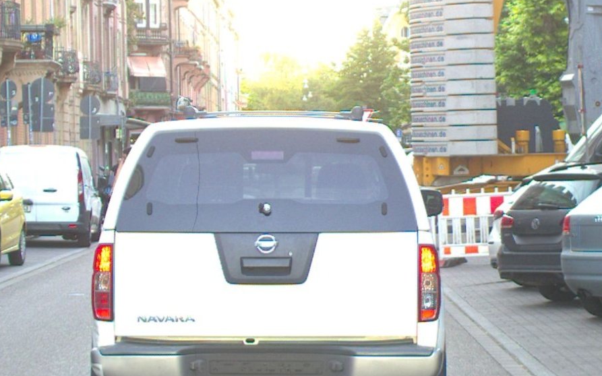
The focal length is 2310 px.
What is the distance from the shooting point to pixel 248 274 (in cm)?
1109

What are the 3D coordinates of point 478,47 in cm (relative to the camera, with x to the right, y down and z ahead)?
(319, -251, 4144)

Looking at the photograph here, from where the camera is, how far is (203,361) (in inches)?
437

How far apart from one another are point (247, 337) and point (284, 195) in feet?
5.36

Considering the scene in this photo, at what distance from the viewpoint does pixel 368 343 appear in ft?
36.7

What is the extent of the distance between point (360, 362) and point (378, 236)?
61 centimetres

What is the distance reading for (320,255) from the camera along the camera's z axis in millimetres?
11086

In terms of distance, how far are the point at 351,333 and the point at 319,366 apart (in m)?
0.22

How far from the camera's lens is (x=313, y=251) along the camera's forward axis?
1112 centimetres

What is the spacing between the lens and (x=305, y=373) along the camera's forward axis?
1110 cm

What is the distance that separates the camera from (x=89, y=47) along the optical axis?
252 ft

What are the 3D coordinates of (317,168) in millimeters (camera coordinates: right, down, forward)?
(81, -93, 11432)

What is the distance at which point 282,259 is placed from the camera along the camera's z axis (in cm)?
1106

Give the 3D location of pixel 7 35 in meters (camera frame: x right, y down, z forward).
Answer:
(-7.25, -3.76, 57.42)

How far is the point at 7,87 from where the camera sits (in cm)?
5759
